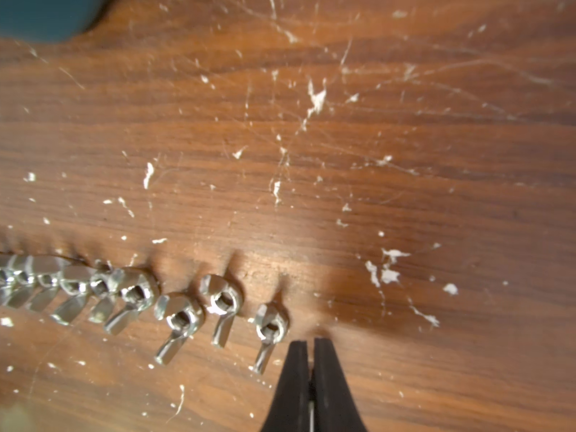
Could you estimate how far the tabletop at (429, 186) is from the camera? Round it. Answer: 9 centimeters
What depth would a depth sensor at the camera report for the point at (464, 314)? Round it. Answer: 9 centimeters
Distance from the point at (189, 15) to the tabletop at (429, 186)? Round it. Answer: 11 centimeters
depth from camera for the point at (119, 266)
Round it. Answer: 15 centimeters
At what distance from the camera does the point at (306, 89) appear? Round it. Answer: 9 centimeters
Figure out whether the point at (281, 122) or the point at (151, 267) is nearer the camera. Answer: the point at (281, 122)
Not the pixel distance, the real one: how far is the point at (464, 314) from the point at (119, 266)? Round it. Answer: 18 centimeters
